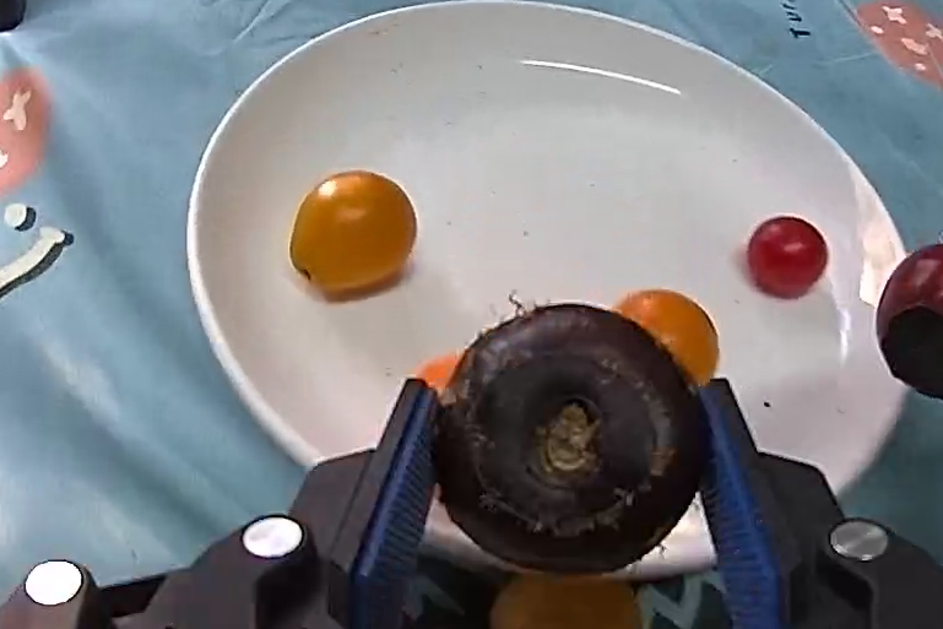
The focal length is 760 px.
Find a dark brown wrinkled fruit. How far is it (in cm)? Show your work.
Pixel: (573, 430)
Endpoints: (447, 390), (694, 493)
Apparent size = sqrt((694 - 447)**2 + (493 - 390)**2) = 268 px
True size ~ 3.9 cm
Distance from the camera = focal length * true size / apparent size = 760 * 3.9 / 268 = 11.1 cm
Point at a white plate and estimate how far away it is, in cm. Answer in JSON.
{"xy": [573, 153], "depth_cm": 31.7}
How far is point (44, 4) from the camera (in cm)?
33.1
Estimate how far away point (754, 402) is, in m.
0.24
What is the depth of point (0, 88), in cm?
27.6
